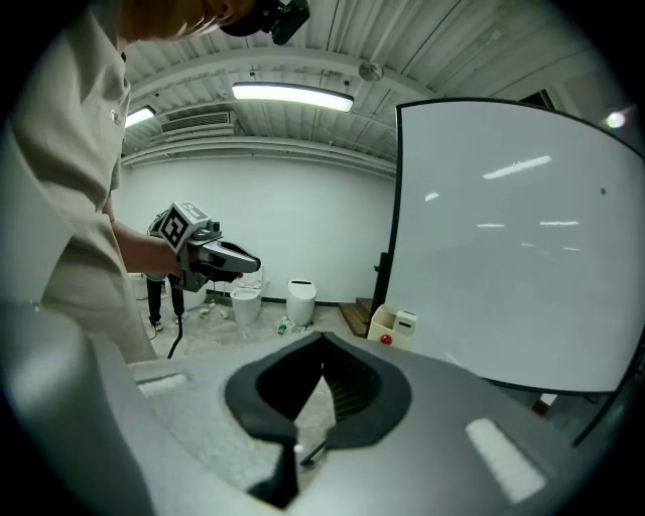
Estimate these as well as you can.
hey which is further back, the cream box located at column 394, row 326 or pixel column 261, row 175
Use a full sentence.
Of the pair the cream box located at column 394, row 326 and pixel column 261, row 175, the one farther out is pixel column 261, row 175.
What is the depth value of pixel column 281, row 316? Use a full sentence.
From the viewpoint of this photo, pixel column 281, row 316 is 212.2 cm away.
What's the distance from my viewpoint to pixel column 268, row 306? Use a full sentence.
The camera is separated from pixel column 268, row 306 by 232.8 cm.
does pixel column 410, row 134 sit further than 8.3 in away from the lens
yes
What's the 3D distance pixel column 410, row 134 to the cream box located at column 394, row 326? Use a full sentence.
Between pixel column 410, row 134 and the cream box located at column 394, row 326, the distance is 61.4 cm.
